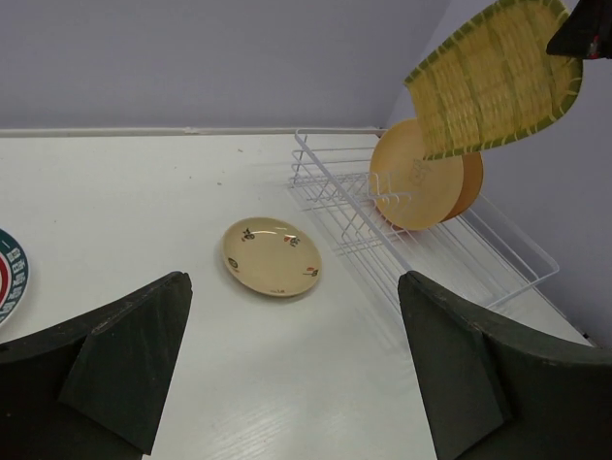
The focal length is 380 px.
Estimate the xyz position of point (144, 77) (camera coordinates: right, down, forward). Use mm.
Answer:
(-272, -258, 641)

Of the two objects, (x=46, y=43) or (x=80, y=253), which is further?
(x=46, y=43)

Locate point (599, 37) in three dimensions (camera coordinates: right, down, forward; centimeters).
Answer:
(26.6, -17.4, 34.1)

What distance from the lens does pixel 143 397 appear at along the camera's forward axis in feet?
0.355

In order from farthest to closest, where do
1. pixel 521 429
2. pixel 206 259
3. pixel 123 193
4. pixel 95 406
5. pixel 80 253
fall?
pixel 123 193
pixel 206 259
pixel 80 253
pixel 95 406
pixel 521 429

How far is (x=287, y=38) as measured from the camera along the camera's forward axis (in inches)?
28.54

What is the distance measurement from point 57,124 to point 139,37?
19.7cm

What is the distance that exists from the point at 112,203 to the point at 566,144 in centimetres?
80.3

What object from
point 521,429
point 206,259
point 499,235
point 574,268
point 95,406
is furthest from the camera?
point 499,235

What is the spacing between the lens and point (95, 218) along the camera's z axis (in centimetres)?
50.6

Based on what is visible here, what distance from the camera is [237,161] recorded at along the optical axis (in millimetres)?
709

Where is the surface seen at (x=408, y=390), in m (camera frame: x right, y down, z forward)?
(0.131, 0.205, 0.479)

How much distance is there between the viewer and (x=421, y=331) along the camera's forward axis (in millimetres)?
122

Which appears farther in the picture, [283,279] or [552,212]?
[552,212]

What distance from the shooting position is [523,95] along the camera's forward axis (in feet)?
1.468

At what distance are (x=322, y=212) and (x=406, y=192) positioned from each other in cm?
16.5

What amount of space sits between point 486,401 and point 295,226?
0.561 meters

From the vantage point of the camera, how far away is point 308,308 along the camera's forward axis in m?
0.520

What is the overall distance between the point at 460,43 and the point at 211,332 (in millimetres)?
478

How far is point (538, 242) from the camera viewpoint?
0.781m

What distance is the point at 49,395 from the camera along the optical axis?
71 millimetres

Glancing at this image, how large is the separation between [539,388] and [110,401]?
0.092 m
